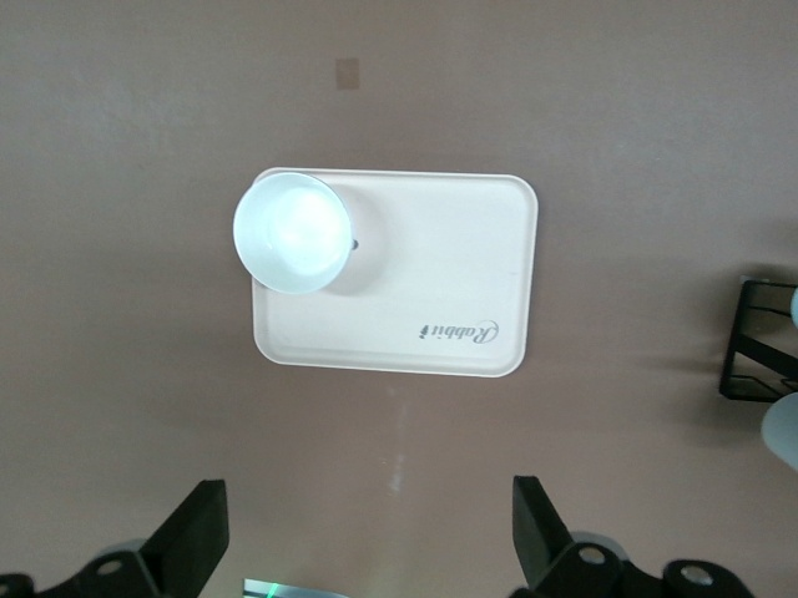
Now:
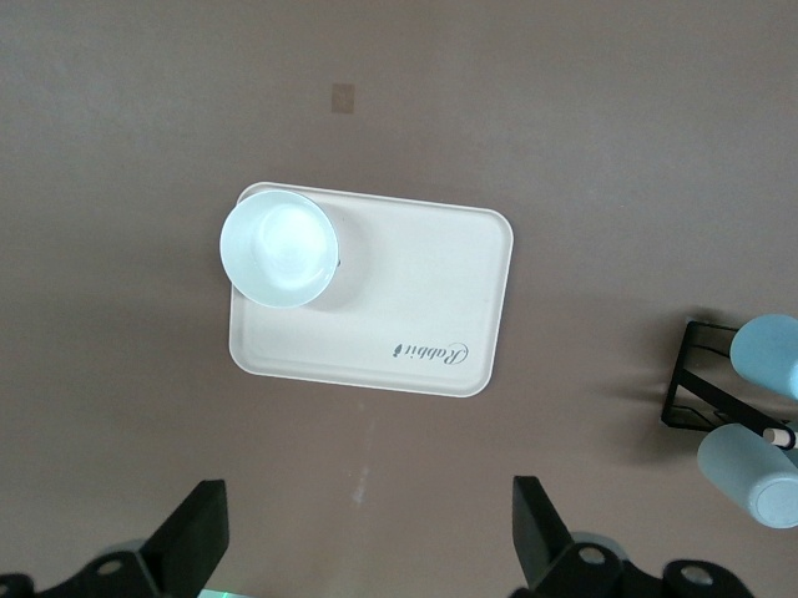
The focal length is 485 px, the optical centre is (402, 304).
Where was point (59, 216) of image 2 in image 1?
[86, 219]
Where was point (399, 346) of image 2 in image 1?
[425, 327]
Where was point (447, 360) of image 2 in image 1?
[476, 339]
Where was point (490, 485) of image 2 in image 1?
[532, 469]
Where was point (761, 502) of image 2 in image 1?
out of view
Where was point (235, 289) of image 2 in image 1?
[253, 278]
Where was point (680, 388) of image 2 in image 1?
[738, 355]
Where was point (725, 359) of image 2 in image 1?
[788, 320]
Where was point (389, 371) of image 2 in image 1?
[417, 354]
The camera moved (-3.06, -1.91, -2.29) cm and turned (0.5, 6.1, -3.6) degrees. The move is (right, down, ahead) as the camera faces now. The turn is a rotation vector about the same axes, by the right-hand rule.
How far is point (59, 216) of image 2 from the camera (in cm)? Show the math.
In image 1: (86, 219)
Lens distortion: small
Without the rotation = (86, 219) rotated by (-0.5, -6.1, 3.6) degrees = (14, 194)
Shift in x = 14 - 59 = -45 px
Pixels from centre = 14 - 402 = -388 px
Depth = (focal length * move right - pixels from centre * move ahead) / shift = (485 * (-3.06) - (-388) * (-2.29)) / (-45) = (-1484.1 - 888.52) / (-45) = -2372.62 / (-45) = 52.7 cm
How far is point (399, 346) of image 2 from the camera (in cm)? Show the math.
In image 1: (425, 327)
Lens distortion: small
Without the rotation = (425, 327) rotated by (-0.5, -6.1, 3.6) degrees = (372, 331)
Shift in x = 372 - 399 = -27 px
Pixels from centre = 372 - 402 = -30 px
Depth = (focal length * move right - pixels from centre * move ahead) / shift = (485 * (-3.06) - (-30) * (-2.29)) / (-27) = (-1484.1 - 68.7) / (-27) = -1552.8 / (-27) = 57.5 cm
